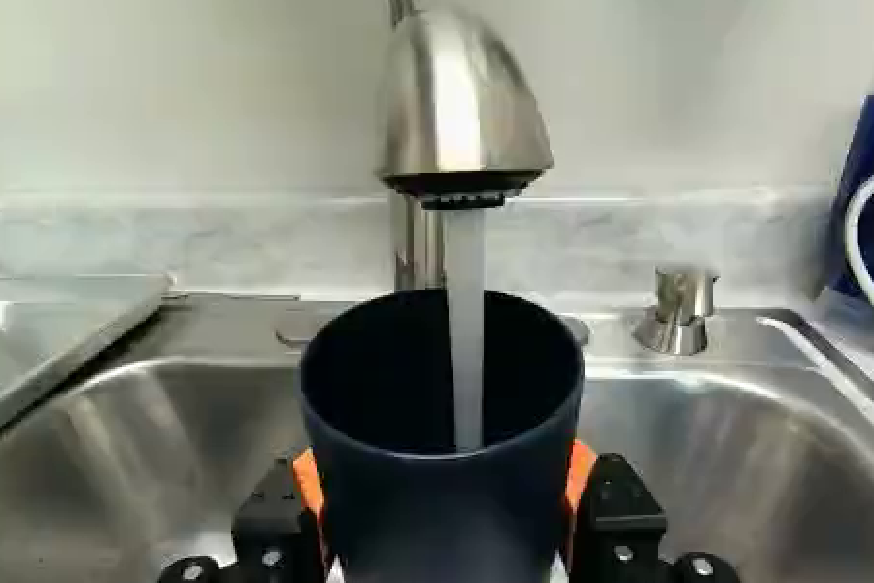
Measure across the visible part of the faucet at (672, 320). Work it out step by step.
True size ~ 6.3 cm
Edge pixels: (667, 351), (682, 267)
Size in the image = sqrt((682 - 667)**2 + (351 - 267)**2) = 85 px
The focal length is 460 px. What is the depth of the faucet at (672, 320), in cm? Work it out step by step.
Distance from the camera = focal length * true size / size in the image = 460 * 6.3 / 85 = 34.1 cm
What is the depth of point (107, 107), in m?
0.423
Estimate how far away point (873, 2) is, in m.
0.327
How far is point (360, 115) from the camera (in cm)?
40.7
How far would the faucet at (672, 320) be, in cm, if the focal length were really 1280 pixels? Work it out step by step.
Distance from the camera = focal length * true size / size in the image = 1280 * 6.3 / 85 = 94.9 cm
